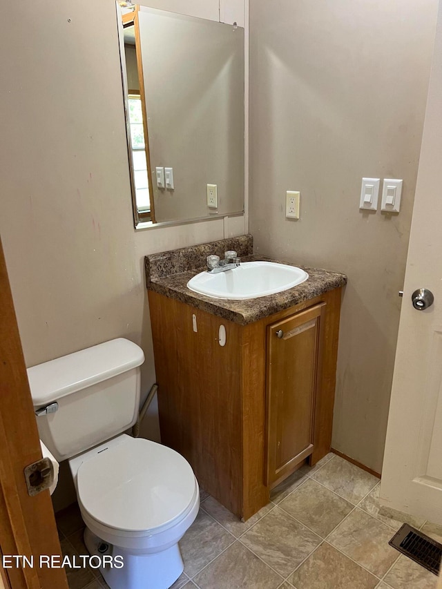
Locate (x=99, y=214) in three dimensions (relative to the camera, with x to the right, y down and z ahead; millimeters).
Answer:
(-445, -292, 1594)

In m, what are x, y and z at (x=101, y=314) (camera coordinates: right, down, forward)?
(-0.46, 0.08, 1.69)

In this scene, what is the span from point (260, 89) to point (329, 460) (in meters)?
1.69

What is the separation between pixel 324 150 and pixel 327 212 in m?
0.24

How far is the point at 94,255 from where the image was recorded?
162 centimetres

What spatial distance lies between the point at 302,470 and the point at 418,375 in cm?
76

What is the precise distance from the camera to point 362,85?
1.55 metres

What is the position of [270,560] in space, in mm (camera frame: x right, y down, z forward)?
(175, 944, 1551)

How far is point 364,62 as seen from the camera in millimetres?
1523

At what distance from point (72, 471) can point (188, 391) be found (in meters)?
0.51

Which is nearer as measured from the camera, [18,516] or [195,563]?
[18,516]

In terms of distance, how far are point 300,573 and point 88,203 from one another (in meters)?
1.48

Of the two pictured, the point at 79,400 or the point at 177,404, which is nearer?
the point at 79,400

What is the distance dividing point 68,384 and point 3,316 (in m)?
0.95

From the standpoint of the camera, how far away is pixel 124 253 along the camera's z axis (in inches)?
66.8

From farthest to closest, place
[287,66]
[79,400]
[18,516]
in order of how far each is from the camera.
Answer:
[287,66] > [79,400] > [18,516]

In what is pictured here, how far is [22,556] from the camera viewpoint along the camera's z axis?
24.3 inches

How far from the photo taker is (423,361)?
1.48 m

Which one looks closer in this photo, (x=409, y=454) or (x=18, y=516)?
(x=18, y=516)

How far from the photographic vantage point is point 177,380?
71.1 inches

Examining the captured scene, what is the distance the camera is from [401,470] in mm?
1645

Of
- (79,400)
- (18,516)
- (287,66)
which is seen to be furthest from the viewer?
(287,66)

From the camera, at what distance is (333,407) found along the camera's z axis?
1.97 meters
